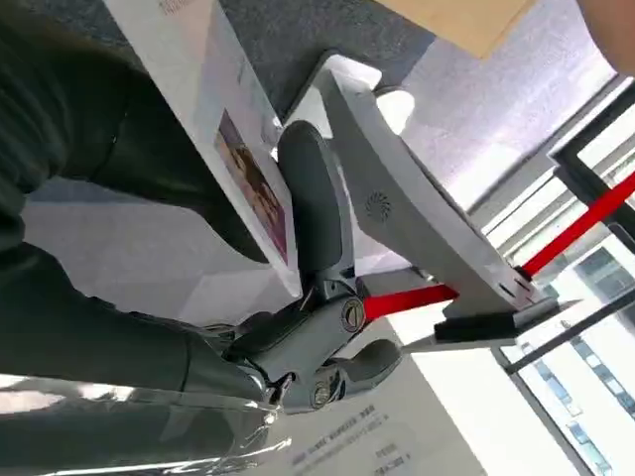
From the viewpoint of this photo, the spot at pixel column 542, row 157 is 298 cm away.
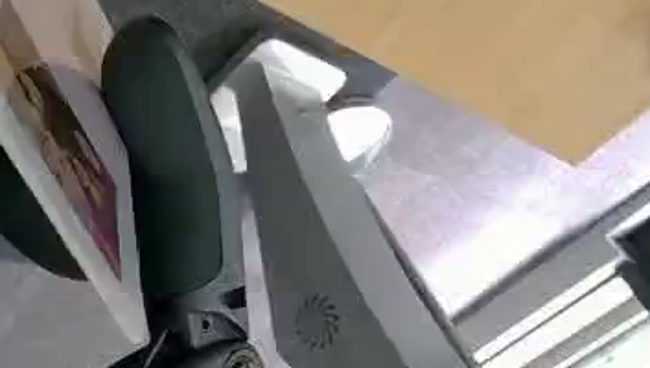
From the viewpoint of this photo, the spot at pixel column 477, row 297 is 335 cm away.
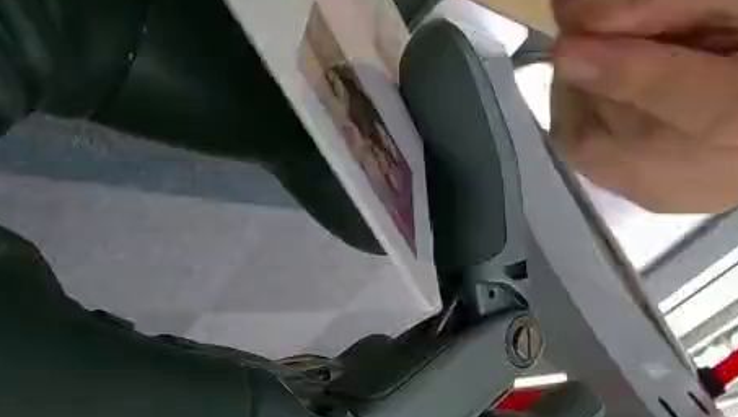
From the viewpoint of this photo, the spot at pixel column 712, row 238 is 304 cm away.
